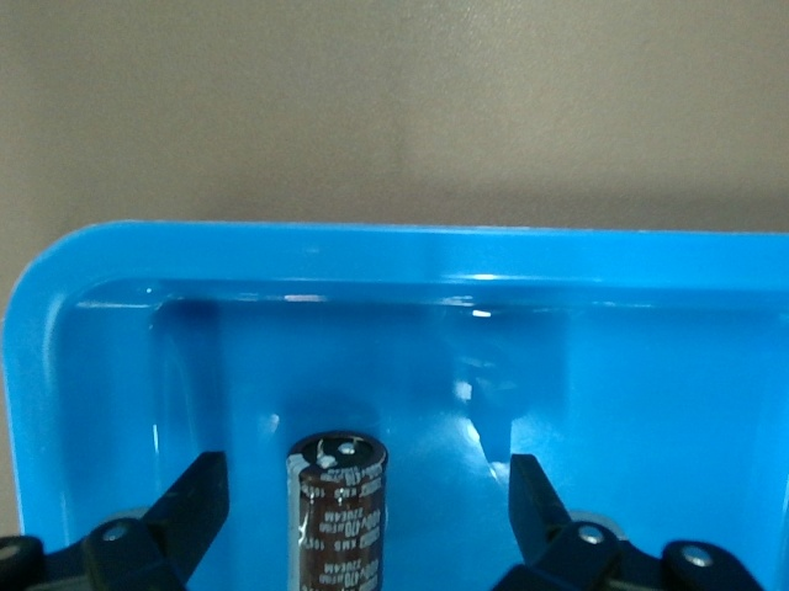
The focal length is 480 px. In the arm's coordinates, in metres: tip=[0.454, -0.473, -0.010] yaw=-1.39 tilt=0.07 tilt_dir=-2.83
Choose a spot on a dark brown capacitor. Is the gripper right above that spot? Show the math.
Dark brown capacitor: pixel (338, 512)
Where the gripper would land: (368, 481)
Gap right in the picture ≈ -0.007 m
Gap up in the picture ≈ 0.008 m (measured in the arm's xy plane; from this camera angle, the point appears below the landing spot)
Picture right, in the arm's axes = (cos(yaw), sin(yaw)) = (cos(-1.39), sin(-1.39)) = (0.180, -0.984)
Picture up, in the arm's axes = (-sin(yaw), cos(yaw)) = (0.984, 0.180)
Move = gap right * picture right + gap up * picture up = -0.007 * (0.180, -0.984) + 0.008 * (0.984, 0.180) = (0.007, 0.008) m
Target = tip + move = (0.454, -0.473) + (0.007, 0.008) = (0.461, -0.465) m
Length of the move = sqrt(0.007^2 + 0.008^2) = 0.011 m
Lined up (within 0.02 m)? 0.011 < 0.02, so yes
